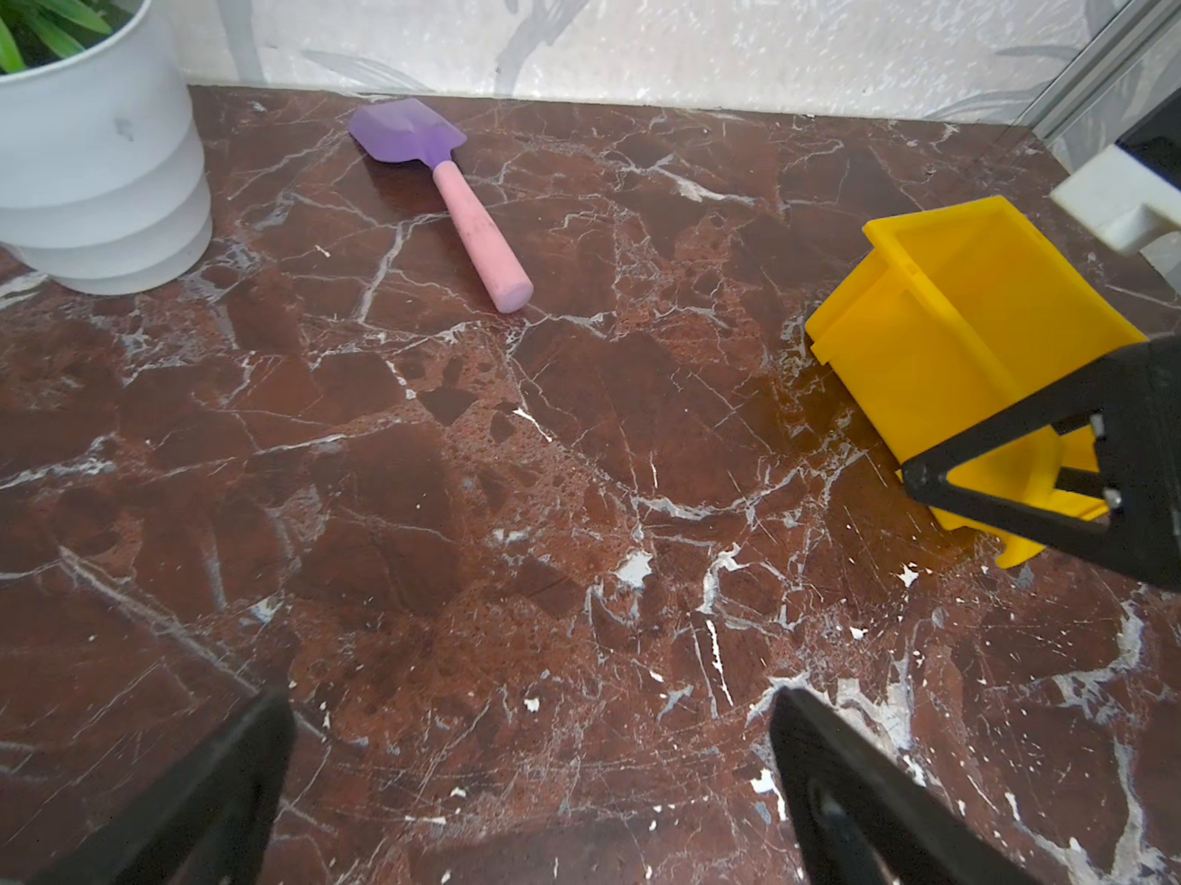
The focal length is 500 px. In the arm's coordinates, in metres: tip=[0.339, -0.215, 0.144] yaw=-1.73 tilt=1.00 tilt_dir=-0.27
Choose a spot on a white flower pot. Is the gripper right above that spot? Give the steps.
White flower pot: pixel (58, 155)
Going straight down, the gripper lands at: (477, 734)
Error right in the image ~ -0.184 m
Error up in the image ~ 0.189 m
Image right, in the arm's axes = (cos(yaw), sin(yaw)) = (cos(-1.73), sin(-1.73)) = (-0.159, -0.987)
Image up, in the arm's axes = (-sin(yaw), cos(yaw)) = (0.987, -0.159)
Move = error right * image right + error up * image up = -0.184 * (-0.159, -0.987) + 0.189 * (0.987, -0.159) = (0.216, 0.152) m
Goal = tip + move = (0.339, -0.215) + (0.216, 0.152) = (0.555, -0.063) m
Distance to move = sqrt(0.216**2 + 0.152**2) = 0.264 m
Lined up (within 0.02 m)? 0.264 >= 0.02, so no
